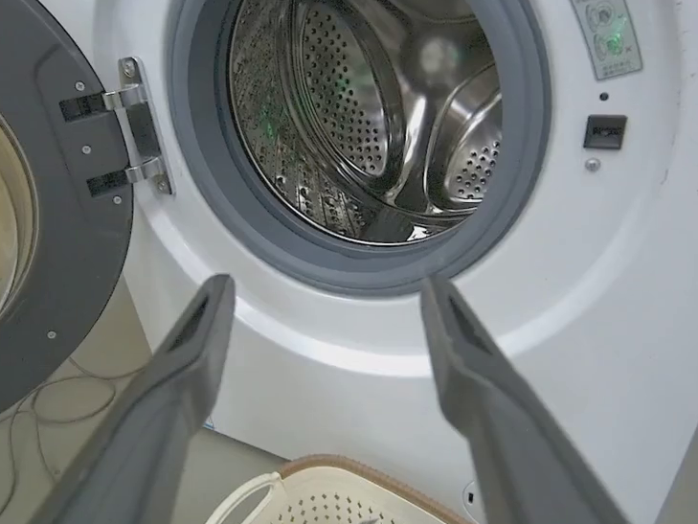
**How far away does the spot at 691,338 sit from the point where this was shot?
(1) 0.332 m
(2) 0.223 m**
1

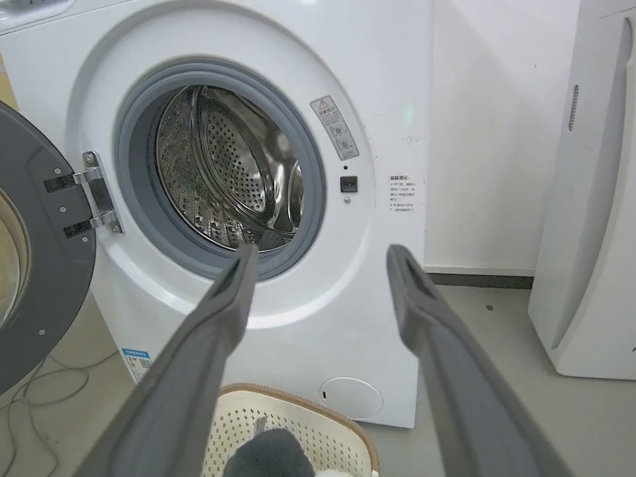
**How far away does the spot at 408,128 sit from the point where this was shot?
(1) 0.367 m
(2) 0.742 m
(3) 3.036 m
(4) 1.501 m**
1

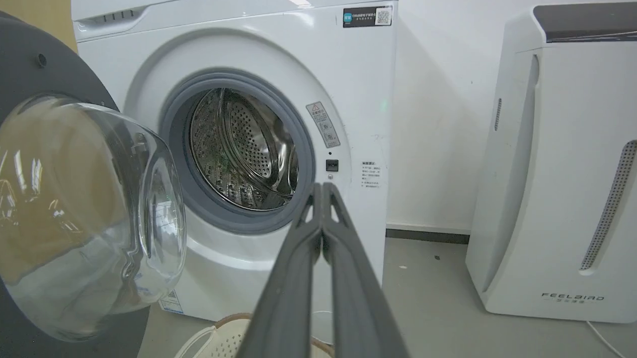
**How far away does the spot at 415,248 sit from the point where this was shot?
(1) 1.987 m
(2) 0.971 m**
2

